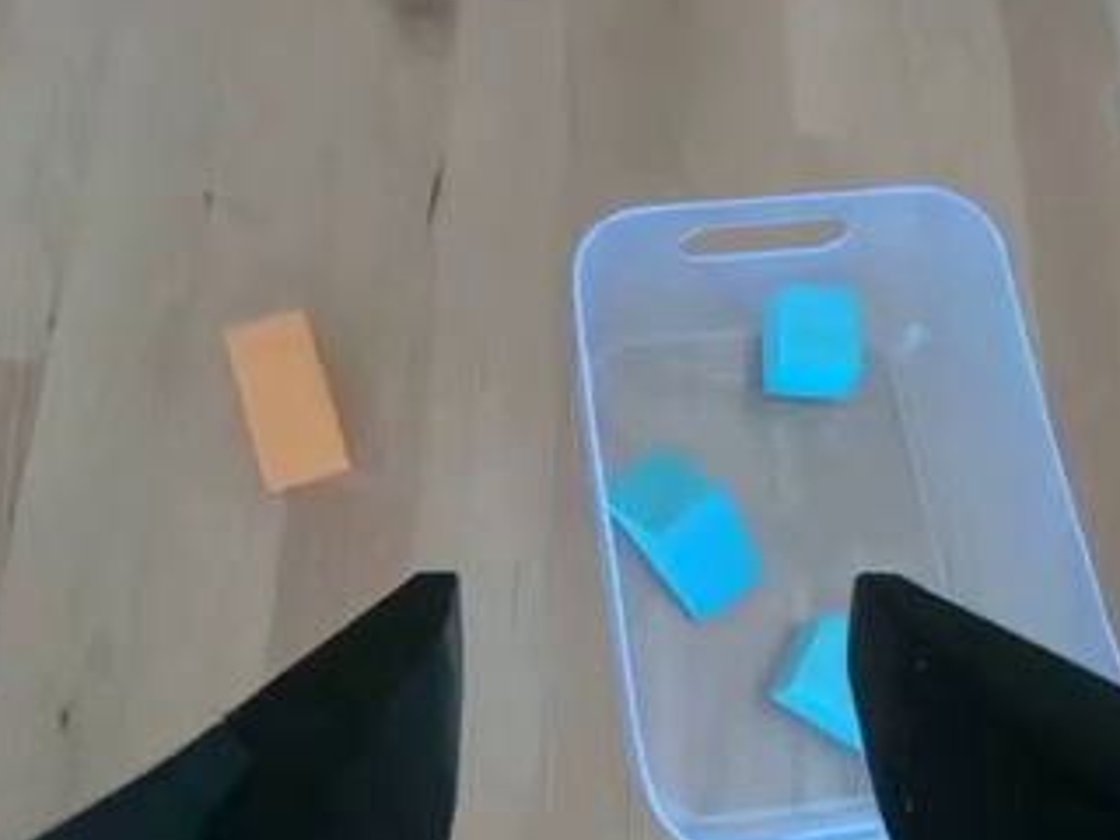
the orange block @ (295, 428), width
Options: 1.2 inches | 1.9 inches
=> 1.2 inches
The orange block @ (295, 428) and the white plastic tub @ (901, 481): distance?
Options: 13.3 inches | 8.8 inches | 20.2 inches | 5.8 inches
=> 8.8 inches
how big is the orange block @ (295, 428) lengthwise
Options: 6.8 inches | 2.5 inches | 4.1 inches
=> 2.5 inches
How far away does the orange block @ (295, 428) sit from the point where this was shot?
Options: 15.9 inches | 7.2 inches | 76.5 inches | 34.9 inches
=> 15.9 inches
